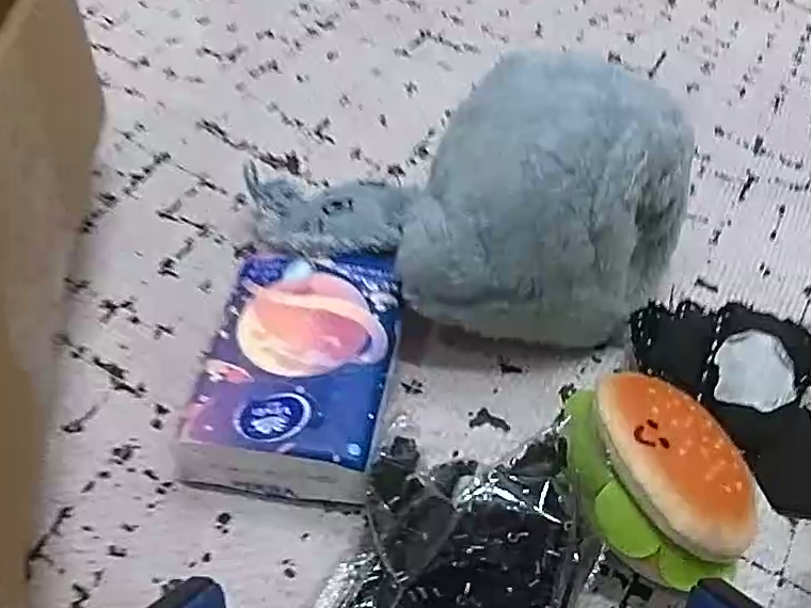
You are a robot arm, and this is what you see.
The fluffy grey-blue plush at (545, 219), compared to the blue planet-print tissue pack, appears on the right side in the image.
Sliding the blue planet-print tissue pack over to the fluffy grey-blue plush would move it in the image in this vertical direction: up.
